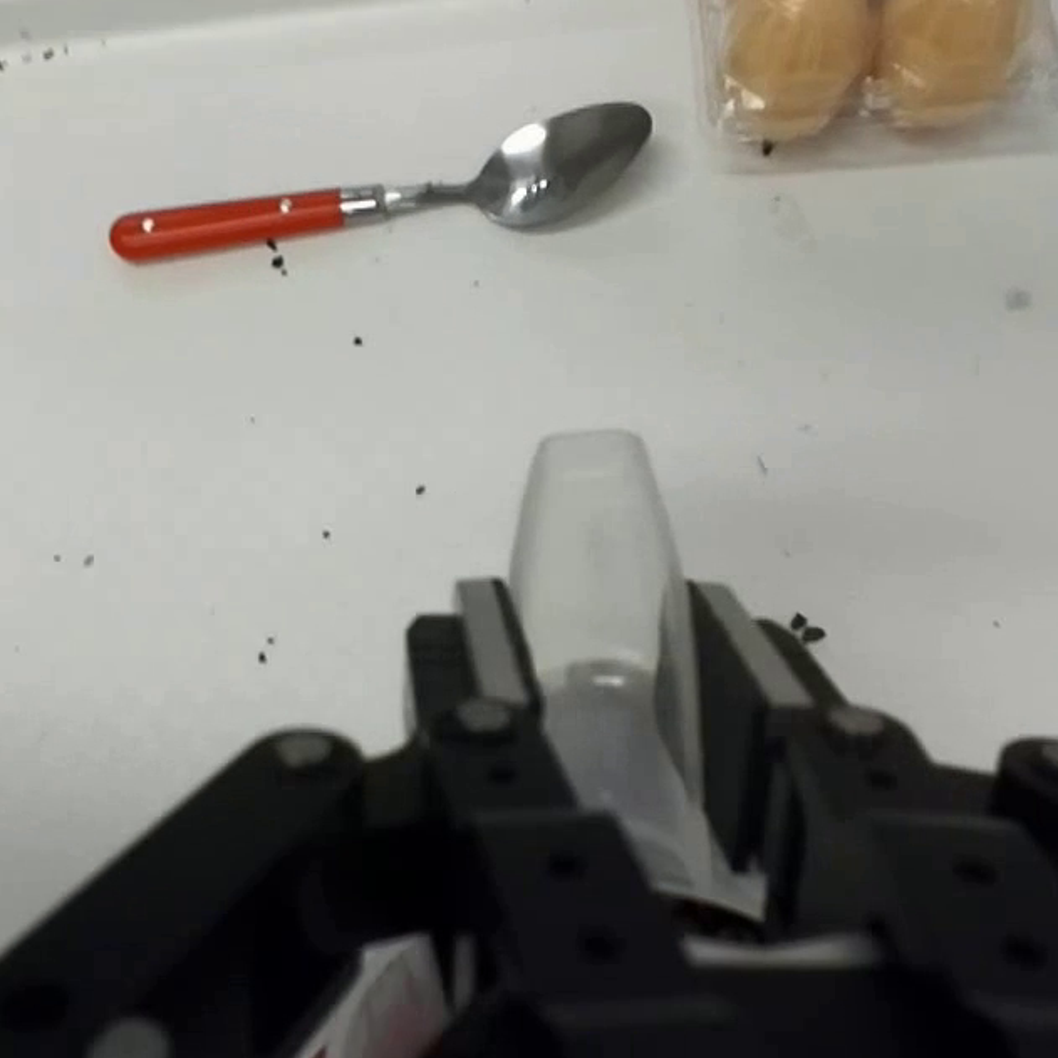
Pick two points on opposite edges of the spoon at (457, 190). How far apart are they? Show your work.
Actual size ≈ 16.1 cm
Opposite edges: (189, 254), (641, 148)
Apparent size = sqrt((641 - 189)^2 + (254 - 148)^2) = 464 px
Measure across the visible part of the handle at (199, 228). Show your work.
Actual size ≈ 8.4 cm
Opposite edges: (111, 240), (342, 211)
Apparent size = sqrt((342 - 111)^2 + (240 - 211)^2) = 233 px
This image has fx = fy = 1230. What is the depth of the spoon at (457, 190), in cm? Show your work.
Depth = focal length * actual size / apparent size = 1230 * 16.1 / 464 = 42.7 cm
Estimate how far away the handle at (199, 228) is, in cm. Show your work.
Depth = focal length * actual size / apparent size = 1230 * 8.4 / 233 = 44.3 cm
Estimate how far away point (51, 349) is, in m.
0.445
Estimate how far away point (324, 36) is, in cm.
46.3
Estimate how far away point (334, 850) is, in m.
0.114
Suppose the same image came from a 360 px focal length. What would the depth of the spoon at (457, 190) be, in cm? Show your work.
Depth = focal length * actual size / apparent size = 360 * 16.1 / 464 = 12.5 cm
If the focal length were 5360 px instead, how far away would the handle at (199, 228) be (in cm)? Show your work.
Depth = focal length * actual size / apparent size = 5360 * 8.4 / 233 = 193.2 cm
